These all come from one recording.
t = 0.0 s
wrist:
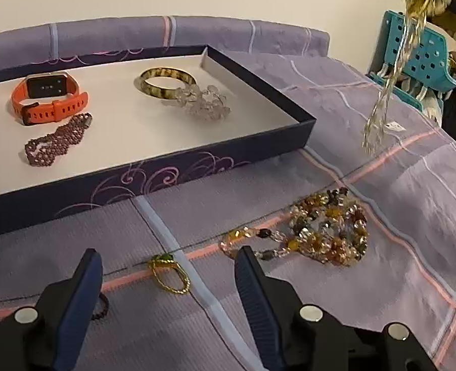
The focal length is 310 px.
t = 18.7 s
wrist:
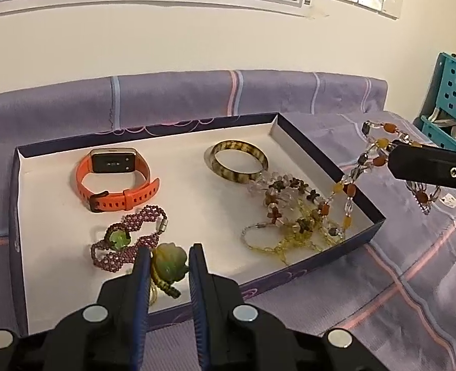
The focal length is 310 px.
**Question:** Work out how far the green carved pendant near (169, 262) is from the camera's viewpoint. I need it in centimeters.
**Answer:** 11.6

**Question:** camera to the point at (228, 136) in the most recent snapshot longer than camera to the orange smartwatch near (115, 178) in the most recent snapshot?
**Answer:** Yes

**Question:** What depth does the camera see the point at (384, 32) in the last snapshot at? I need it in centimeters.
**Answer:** 53.8

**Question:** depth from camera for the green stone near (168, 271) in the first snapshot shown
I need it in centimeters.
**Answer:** 16.4

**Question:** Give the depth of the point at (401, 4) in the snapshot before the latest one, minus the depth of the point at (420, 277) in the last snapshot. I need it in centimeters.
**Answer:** 53.9

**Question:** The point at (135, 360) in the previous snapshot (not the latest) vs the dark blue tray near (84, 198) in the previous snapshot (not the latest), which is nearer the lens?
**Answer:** point at (135, 360) in the previous snapshot (not the latest)

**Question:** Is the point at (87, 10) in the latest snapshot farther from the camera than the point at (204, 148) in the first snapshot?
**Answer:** Yes

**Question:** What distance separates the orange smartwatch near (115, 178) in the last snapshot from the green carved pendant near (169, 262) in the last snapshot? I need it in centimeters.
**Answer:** 17.8

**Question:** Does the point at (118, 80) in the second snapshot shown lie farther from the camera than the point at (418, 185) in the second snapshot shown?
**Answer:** Yes

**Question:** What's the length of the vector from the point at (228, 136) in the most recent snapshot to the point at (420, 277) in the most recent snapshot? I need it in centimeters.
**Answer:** 25.9

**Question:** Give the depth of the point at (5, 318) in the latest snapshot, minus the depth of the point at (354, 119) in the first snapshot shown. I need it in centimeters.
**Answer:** -23.0

